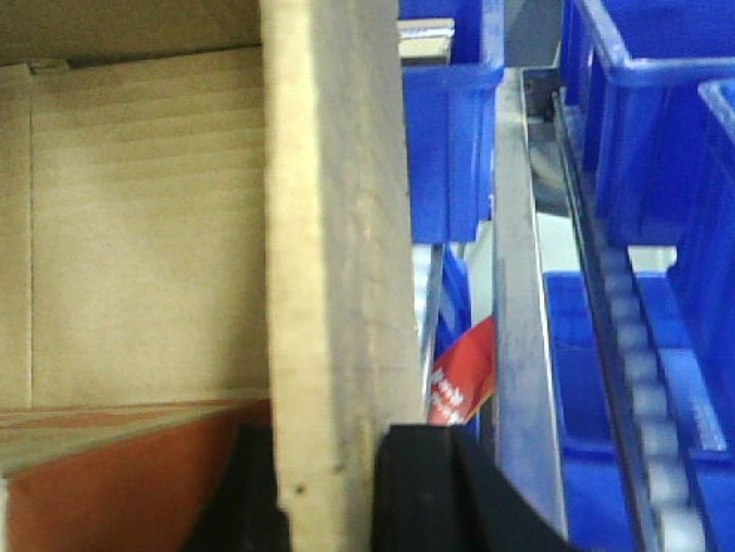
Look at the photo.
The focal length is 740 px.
From where the picture was taken, pixel (292,267) is about 79 millimetres away.
Comparing how far pixel (64,45) and pixel (461,3) are from the camera, the farther is pixel (461,3).
The scene depth at pixel (155,502) is 158 millimetres.
Out of pixel (631,148) and pixel (354,79), closest to the camera is pixel (354,79).
Pixel (122,209) has a depth from the camera of 284 millimetres.
In the real scene, pixel (64,45) and pixel (122,209) are separated by 64 millimetres, point to point.
Taking depth into account, pixel (292,267) and pixel (461,3) are 901 millimetres apart.
